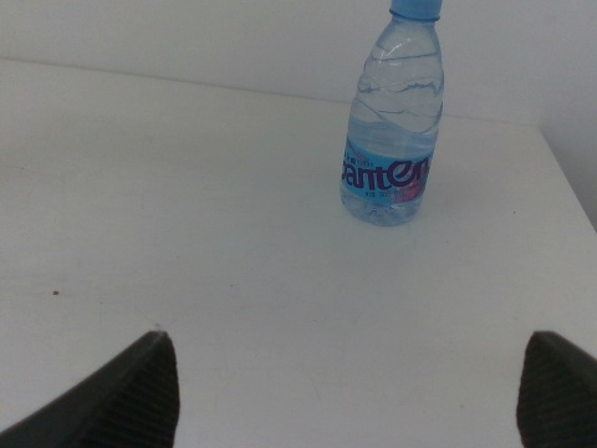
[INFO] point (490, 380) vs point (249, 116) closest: Point (490, 380).
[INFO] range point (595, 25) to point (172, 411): 606 mm.
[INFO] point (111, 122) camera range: 526 mm.
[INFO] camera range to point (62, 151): 474 mm.
